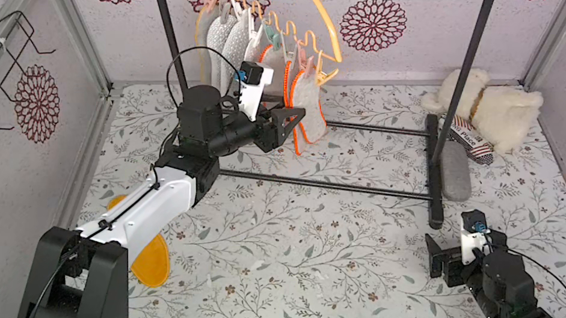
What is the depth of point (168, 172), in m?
0.628
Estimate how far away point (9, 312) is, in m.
0.459
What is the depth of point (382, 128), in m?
1.133
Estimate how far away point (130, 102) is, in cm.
119.8
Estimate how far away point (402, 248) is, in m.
0.934
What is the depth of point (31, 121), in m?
0.952
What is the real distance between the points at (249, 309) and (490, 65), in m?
0.906
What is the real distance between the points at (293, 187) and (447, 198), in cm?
34.4
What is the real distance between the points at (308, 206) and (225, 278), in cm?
23.4
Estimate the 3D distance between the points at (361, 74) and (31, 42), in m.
0.808
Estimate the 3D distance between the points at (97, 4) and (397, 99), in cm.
79.6
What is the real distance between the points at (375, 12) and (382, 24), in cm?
4.1
